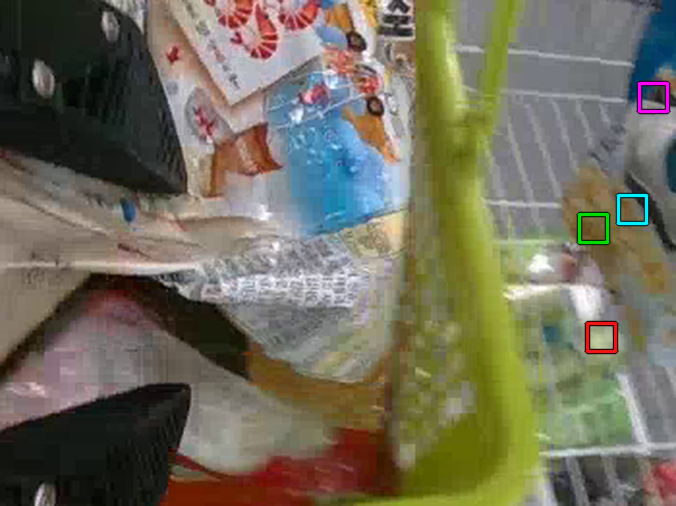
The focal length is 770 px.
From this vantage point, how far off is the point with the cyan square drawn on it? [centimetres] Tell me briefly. Somewhere near 49.8cm.
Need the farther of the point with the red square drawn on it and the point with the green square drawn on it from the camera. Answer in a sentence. I think the point with the red square drawn on it.
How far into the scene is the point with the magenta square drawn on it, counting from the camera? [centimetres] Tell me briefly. Maybe 49.6cm.
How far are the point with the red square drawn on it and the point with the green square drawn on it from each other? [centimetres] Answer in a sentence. My estimate is 25.4cm.
